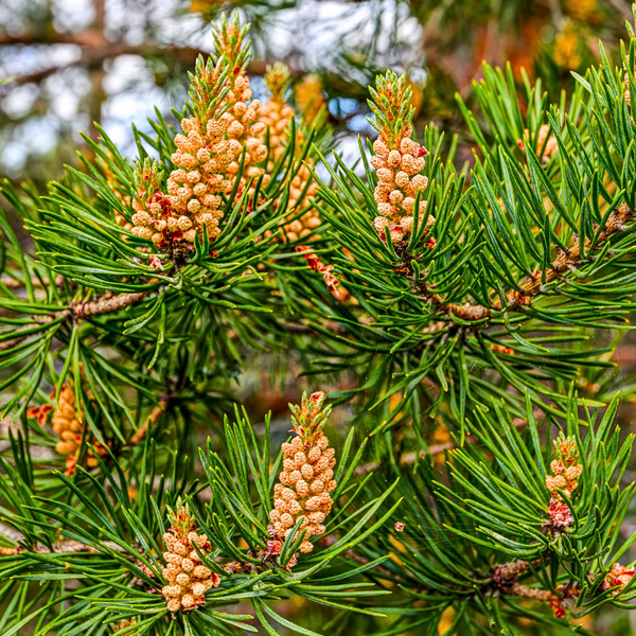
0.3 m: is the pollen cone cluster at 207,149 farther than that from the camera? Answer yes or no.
No
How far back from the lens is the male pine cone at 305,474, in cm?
It's roughly 24.7 cm from the lens.
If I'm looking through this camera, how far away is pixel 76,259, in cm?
Estimated at 25.3 cm.
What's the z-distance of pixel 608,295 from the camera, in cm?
Maybe 25.7 cm.
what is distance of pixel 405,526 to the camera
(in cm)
Maybe 29.2 cm.
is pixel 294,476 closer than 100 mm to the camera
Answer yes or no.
No
